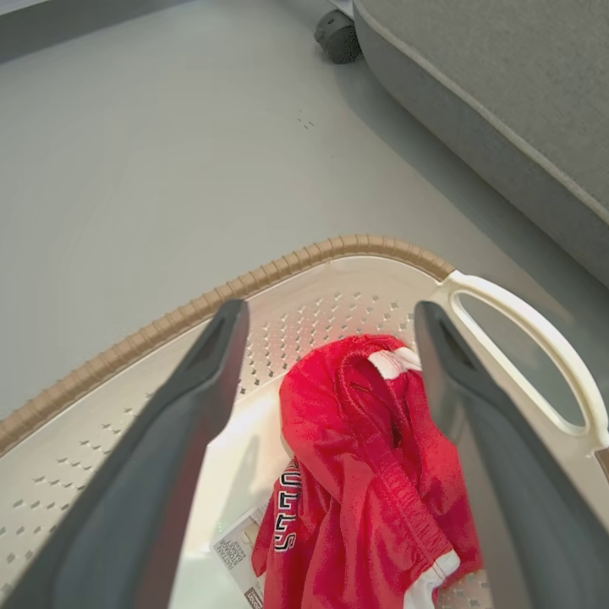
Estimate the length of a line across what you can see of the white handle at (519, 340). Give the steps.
Actual span ≈ 10.6 cm
Opposite edges: (453, 272), (607, 430)
Apparent span = √((607 - 453)² + (430 - 272)²) = 221 px
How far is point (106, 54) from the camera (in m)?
0.472
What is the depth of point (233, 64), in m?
0.494
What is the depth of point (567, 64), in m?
0.281
